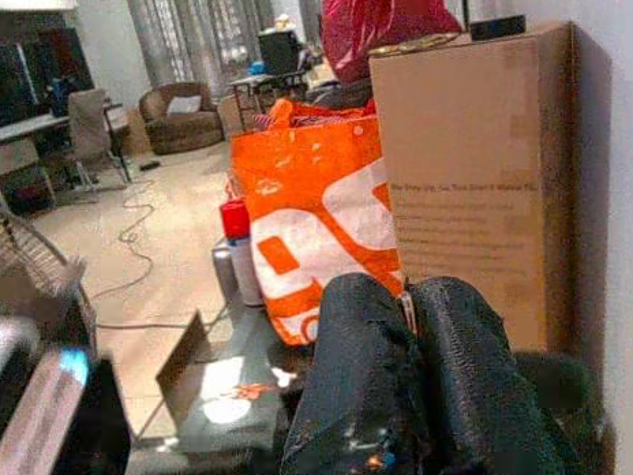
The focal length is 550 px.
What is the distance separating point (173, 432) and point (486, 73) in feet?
1.865

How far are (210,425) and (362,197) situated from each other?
13.85 inches

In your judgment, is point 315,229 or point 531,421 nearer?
point 531,421

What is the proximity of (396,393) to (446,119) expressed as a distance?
496mm

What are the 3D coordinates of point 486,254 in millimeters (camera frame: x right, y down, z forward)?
(172, 17, 542)

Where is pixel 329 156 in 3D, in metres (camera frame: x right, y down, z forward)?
(0.017, -0.105, 0.714)

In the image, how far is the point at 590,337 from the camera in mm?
587

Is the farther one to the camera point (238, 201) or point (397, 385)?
point (238, 201)

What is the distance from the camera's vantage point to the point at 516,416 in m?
0.060

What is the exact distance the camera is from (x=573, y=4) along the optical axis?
21.91 inches

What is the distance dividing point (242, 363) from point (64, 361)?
2.398 ft

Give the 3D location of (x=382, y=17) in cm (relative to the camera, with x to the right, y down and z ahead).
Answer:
(12.2, -40.4, 99.9)

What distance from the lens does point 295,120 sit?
0.741 meters

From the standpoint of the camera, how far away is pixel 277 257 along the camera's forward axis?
77.9 centimetres

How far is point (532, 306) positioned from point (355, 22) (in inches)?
26.97

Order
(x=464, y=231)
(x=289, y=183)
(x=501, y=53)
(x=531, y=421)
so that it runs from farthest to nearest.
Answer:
(x=289, y=183) > (x=464, y=231) > (x=501, y=53) > (x=531, y=421)

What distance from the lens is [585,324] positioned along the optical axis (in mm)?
598

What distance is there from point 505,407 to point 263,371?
2.434 feet

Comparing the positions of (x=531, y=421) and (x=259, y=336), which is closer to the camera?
(x=531, y=421)

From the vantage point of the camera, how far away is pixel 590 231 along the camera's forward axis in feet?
1.835

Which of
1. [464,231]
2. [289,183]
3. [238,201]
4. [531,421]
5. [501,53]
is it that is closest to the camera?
[531,421]

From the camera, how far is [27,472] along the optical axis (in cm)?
8.5

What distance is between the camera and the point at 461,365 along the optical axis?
6.8 centimetres
